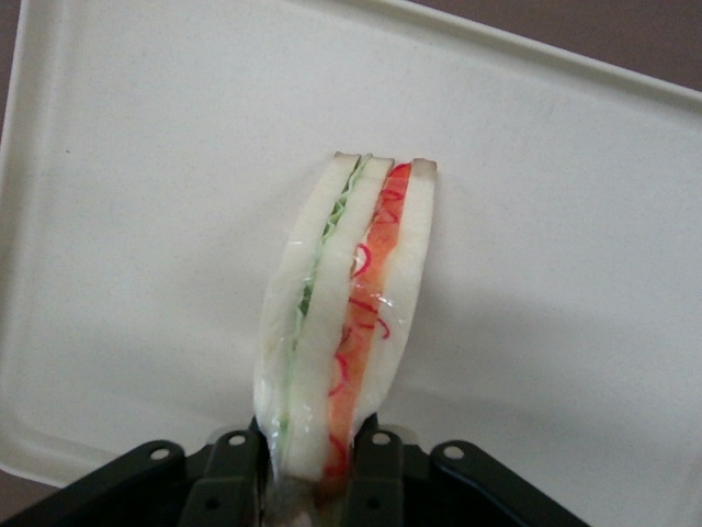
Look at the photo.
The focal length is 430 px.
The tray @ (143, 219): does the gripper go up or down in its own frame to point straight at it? up
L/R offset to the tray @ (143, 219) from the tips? 8.9cm left
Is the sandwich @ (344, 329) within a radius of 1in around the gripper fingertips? no
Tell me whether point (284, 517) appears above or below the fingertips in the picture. below
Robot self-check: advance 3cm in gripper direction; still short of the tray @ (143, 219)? yes
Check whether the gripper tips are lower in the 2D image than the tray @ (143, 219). yes
